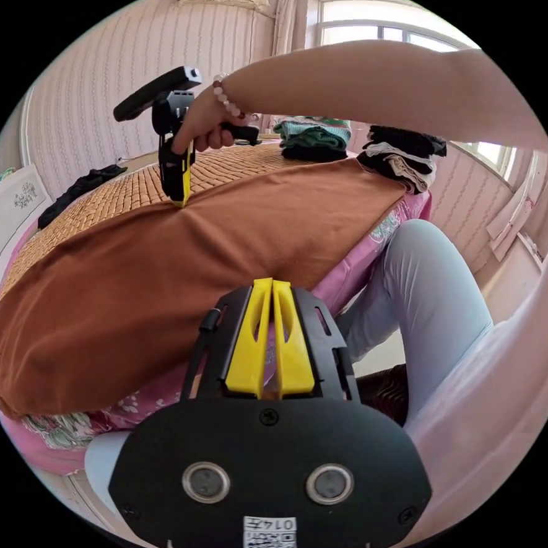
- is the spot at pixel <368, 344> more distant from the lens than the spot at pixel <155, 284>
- yes
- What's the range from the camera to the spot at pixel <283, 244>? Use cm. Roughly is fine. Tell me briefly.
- It's about 21 cm away.
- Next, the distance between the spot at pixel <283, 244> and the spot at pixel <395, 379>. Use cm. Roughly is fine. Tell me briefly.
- Roughly 39 cm in a straight line.
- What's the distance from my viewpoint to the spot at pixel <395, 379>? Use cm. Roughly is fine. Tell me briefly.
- Roughly 30 cm from the viewpoint.
